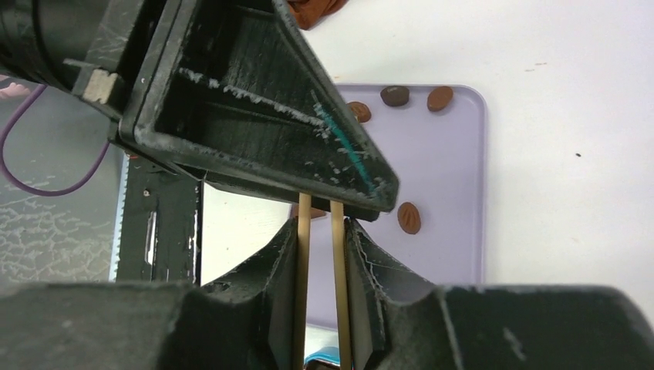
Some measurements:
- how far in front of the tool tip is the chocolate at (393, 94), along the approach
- Close to 27.5 cm.
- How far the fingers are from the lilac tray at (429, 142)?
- About 29.7 cm.
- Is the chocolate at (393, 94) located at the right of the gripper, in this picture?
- Yep
